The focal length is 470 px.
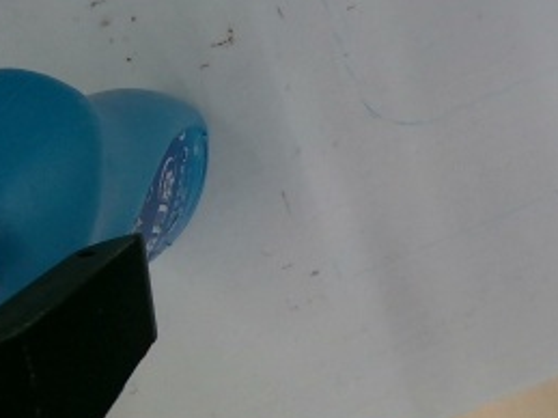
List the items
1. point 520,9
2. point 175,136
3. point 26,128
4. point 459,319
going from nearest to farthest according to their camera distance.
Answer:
point 26,128 < point 175,136 < point 520,9 < point 459,319

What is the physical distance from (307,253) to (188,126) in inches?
4.04

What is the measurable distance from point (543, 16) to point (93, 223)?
26.0cm

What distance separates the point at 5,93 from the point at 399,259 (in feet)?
0.724

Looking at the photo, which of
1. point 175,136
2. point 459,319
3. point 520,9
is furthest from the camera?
point 459,319

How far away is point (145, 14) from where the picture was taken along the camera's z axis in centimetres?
26.6

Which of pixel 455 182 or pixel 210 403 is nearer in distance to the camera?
pixel 455 182

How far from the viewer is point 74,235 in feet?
0.410

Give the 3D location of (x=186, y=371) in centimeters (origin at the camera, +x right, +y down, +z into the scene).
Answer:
(-5.7, 10.3, 30.2)

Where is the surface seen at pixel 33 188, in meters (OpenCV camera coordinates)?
(-0.057, -0.005, 0.118)

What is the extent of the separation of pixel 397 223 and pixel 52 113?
0.667 ft

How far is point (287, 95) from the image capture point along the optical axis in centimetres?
26.9

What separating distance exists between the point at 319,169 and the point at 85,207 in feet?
0.550

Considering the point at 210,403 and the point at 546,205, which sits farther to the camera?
the point at 210,403

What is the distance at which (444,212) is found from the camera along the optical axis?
0.275 meters

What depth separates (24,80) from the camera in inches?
4.85

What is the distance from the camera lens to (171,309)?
295 millimetres

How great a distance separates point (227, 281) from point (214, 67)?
12.4 centimetres

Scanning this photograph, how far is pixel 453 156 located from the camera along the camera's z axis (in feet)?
0.882

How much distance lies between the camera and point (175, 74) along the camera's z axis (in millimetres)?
271

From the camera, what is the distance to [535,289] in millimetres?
280

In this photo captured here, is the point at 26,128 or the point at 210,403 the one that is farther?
the point at 210,403

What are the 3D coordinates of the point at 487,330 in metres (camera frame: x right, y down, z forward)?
(0.135, 0.079, 0.286)
